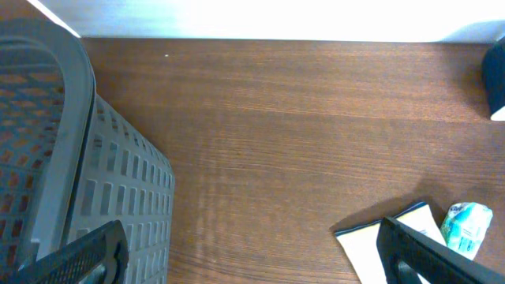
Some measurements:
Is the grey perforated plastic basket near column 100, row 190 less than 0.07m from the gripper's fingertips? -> No
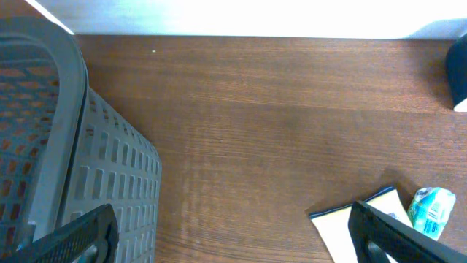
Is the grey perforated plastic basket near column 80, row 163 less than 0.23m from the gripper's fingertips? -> Yes
